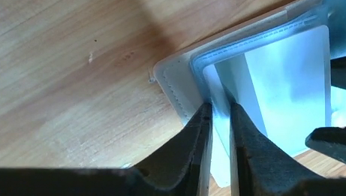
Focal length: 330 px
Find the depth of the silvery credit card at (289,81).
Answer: approx. 14.1 centimeters
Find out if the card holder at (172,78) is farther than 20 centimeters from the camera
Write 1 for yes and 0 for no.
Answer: 0
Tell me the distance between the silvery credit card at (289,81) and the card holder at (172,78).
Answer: approx. 5.4 centimeters
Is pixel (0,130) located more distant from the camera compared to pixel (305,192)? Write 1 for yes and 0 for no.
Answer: 1
